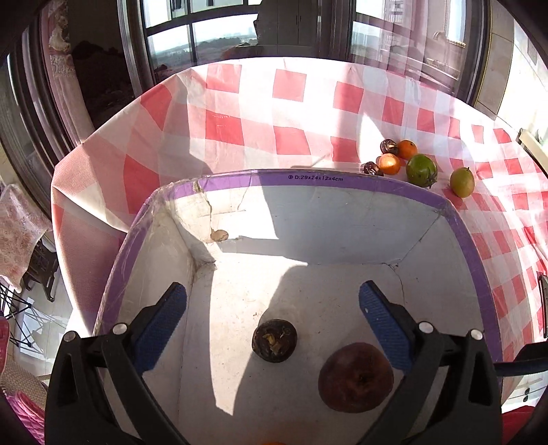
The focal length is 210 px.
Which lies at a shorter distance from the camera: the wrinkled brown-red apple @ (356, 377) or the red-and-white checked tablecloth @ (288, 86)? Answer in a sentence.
The wrinkled brown-red apple is closer.
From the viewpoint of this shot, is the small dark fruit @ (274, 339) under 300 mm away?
yes
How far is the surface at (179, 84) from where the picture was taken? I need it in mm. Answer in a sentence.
The camera is 222 mm from the surface at (179, 84).
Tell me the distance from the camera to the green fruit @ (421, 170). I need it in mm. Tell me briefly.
Looks like 296 mm.
